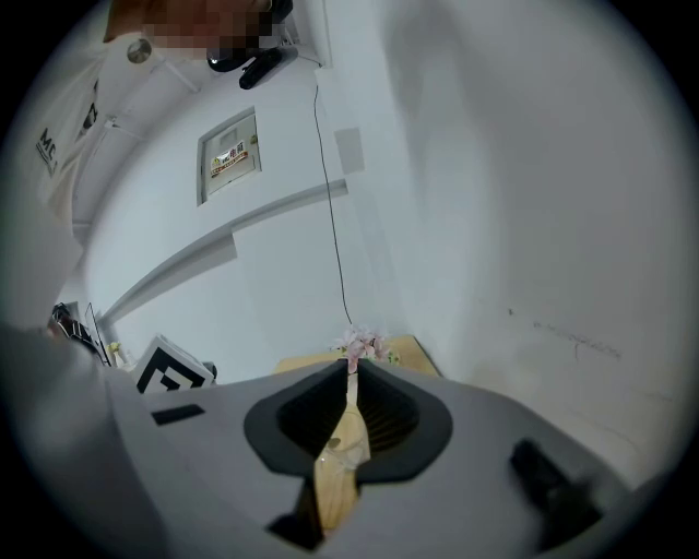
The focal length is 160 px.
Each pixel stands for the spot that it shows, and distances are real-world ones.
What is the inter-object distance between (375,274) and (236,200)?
82.2 cm

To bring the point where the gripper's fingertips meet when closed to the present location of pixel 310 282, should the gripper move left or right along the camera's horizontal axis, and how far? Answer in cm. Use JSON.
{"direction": "left", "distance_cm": 20.2}

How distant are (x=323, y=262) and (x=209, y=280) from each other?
81.4cm

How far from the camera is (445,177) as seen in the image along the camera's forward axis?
21.3cm

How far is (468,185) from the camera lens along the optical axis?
6.83 inches

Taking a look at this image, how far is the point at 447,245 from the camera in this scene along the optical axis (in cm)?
27.3

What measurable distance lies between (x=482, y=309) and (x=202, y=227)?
1232 mm

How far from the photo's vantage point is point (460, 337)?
0.291m

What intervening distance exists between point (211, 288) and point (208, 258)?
20.3cm

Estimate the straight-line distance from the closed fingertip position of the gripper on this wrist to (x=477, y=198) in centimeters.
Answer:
23.4

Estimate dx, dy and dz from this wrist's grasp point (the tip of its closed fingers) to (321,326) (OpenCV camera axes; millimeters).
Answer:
(-153, 205, 741)

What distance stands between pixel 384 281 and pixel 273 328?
25.74 inches

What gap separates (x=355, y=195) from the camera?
2.376ft

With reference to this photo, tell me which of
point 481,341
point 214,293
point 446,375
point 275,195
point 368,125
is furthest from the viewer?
point 214,293

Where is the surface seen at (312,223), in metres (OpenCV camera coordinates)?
(-0.195, -0.276, 0.788)

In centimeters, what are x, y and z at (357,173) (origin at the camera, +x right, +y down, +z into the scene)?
(2.7, -50.0, 70.5)

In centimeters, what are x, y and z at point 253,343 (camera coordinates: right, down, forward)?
(-63.2, 42.0, 93.5)

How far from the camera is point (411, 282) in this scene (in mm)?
541

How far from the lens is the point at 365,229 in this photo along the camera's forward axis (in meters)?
0.741

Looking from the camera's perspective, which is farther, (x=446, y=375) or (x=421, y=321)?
(x=421, y=321)

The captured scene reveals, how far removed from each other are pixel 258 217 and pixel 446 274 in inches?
35.22

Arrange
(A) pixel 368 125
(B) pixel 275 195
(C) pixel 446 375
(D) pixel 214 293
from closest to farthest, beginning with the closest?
(C) pixel 446 375 → (A) pixel 368 125 → (B) pixel 275 195 → (D) pixel 214 293

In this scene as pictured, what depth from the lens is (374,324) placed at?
0.841 metres

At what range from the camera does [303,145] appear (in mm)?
689

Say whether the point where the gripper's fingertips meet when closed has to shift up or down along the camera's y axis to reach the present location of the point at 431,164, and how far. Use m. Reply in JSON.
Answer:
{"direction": "up", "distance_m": 0.247}

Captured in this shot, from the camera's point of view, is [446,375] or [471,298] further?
[446,375]

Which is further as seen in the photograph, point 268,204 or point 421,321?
point 268,204
